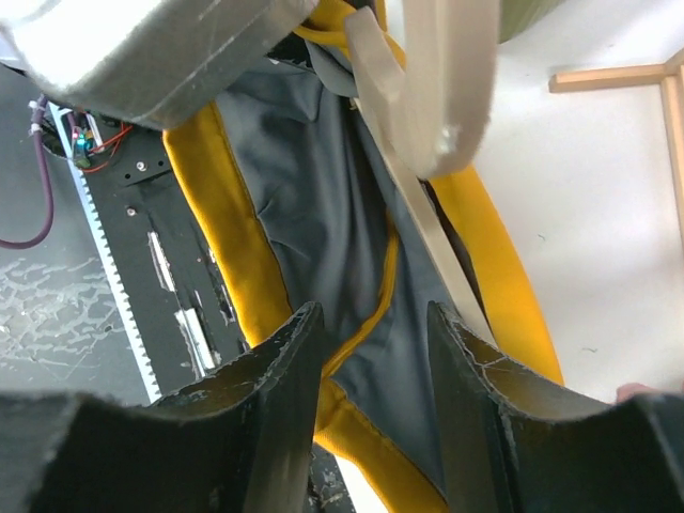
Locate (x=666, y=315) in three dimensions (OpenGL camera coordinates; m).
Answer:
(0.366, -0.067, -0.489)

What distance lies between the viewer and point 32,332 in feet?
1.789

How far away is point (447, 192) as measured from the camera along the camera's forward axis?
0.131m

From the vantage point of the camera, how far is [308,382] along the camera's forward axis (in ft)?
0.377

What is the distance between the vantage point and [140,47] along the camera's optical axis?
6.6cm

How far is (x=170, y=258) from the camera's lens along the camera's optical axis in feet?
1.779

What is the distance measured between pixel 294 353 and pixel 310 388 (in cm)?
2.1

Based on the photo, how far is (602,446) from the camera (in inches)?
1.45

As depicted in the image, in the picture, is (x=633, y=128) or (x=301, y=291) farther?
(x=633, y=128)

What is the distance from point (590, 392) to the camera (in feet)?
1.607

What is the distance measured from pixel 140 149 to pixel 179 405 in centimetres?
54.0

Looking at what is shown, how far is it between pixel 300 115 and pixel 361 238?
0.069 metres

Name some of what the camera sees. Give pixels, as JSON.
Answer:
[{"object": "wooden hanger", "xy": [447, 96]}]

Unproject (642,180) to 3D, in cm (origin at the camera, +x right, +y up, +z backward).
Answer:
(34.7, 8.8, -50.3)

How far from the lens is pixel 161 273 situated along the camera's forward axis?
21.30 inches

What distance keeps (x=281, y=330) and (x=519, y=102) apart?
505mm

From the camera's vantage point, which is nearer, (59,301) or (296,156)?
(296,156)

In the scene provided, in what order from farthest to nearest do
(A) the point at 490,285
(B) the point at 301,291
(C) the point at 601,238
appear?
(C) the point at 601,238, (B) the point at 301,291, (A) the point at 490,285
